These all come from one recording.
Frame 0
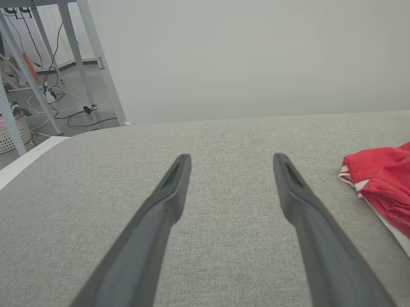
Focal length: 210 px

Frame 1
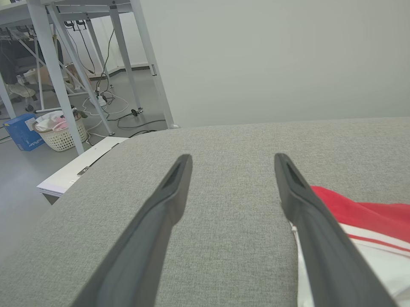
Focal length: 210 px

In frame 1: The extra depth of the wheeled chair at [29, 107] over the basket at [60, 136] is 961 millimeters.
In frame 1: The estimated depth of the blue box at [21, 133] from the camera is 1397 millimeters.
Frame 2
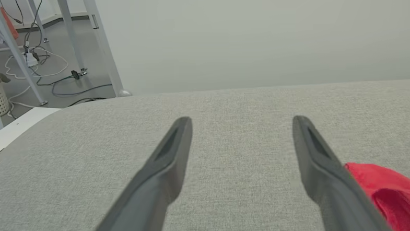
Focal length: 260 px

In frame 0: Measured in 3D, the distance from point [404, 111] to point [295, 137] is 287 millimeters.
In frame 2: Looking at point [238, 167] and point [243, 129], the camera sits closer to point [238, 167].
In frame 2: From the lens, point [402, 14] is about 518 millimeters away.
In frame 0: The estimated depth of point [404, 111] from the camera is 392 millimeters.
